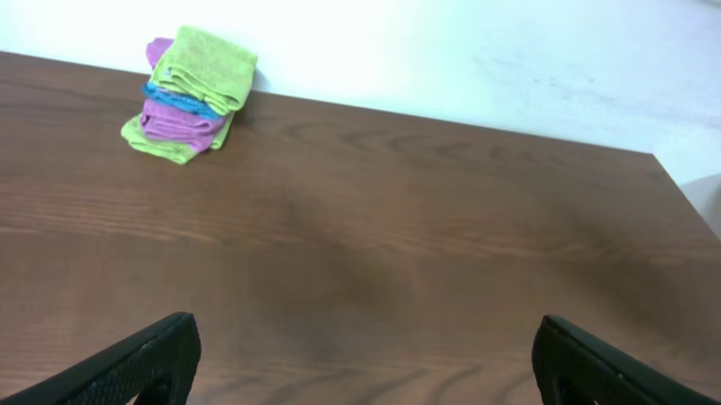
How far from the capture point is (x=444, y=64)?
76.1 centimetres

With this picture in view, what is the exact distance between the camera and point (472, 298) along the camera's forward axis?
57.7cm

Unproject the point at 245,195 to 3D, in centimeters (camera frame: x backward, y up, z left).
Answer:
(-58.2, 1.3, 18.8)

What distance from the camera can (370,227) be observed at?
60.8cm

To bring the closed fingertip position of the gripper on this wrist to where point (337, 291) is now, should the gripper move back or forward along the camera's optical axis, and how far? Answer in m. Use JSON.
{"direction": "forward", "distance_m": 0.431}

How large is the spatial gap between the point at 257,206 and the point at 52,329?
284 millimetres

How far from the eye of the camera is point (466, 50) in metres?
0.740

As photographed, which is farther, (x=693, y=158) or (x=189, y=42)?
(x=693, y=158)

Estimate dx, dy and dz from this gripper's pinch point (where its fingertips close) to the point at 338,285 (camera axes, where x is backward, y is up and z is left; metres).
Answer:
(-0.437, -0.085, 0.035)

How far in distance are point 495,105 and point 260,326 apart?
0.700 meters

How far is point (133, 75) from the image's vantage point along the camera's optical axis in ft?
2.201

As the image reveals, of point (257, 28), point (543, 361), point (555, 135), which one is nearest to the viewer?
point (543, 361)

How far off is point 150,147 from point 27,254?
0.694 feet

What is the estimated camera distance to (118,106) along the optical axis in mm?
622

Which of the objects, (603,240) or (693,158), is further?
(693,158)

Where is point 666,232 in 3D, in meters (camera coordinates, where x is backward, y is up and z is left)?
(-0.813, -0.065, -0.682)

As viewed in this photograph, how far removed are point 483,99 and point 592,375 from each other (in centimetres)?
84.5

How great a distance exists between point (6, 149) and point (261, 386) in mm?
502

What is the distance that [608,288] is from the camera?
0.665m

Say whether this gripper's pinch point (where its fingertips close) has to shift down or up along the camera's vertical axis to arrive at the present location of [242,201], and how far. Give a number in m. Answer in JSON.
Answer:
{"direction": "up", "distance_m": 0.036}

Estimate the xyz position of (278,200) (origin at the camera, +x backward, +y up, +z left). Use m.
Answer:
(-0.591, 0.004, 0.136)

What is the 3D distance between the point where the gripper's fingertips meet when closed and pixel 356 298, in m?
0.444

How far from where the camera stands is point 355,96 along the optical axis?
0.795 metres

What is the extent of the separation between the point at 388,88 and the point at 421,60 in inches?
3.56

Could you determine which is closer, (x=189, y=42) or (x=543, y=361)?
(x=543, y=361)

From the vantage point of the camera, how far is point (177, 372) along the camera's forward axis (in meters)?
0.085

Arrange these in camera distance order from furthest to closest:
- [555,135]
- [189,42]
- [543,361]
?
[555,135] → [189,42] → [543,361]
